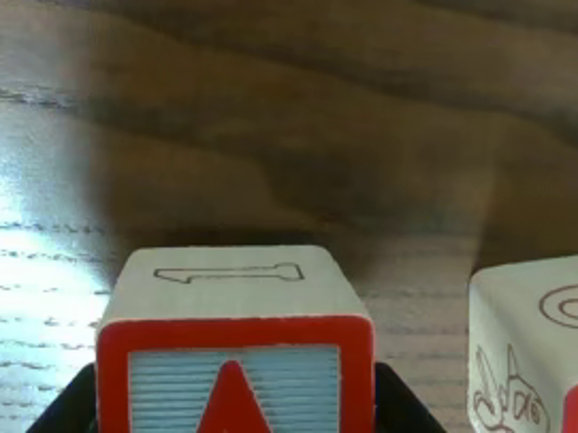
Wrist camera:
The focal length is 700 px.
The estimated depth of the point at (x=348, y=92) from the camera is 10.1 cm.
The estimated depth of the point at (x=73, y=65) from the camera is 9.4 cm.
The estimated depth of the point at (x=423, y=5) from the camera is 9.7 cm.
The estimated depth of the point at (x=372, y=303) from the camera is 11.5 cm.
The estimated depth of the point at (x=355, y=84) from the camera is 10.1 cm.
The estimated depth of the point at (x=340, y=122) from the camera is 10.3 cm.
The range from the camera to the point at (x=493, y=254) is 11.5 cm.
